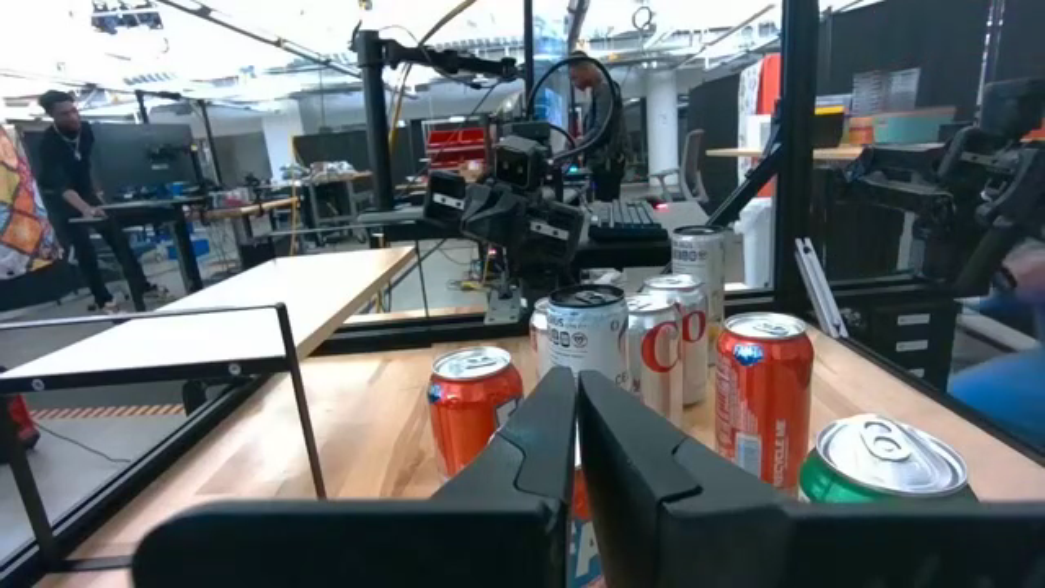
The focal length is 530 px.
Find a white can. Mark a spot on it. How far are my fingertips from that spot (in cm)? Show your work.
Where the fingertips would meet: at (576, 391), depth ≈ 11.0 cm
White can: at (585, 307), depth ≈ 34.4 cm
Forward = object depth − fingertip depth = 34.4 − 11.0 = 23.4 cm
Right of the fingertips ≈ 2.8 cm
Down from the fingertips ≈ -1.3 cm
Distance = √(forward² + right² + down²) = √(23.4² + 2.8² + (-1.3)²) = 23.6 cm
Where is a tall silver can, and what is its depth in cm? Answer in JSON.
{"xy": [673, 286], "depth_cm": 49.6}
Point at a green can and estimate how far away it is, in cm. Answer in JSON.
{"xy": [876, 459], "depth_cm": 21.3}
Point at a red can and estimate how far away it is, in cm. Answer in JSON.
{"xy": [763, 378], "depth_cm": 35.8}
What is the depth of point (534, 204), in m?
0.592
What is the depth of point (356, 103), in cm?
514.0
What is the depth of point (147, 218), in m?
3.705
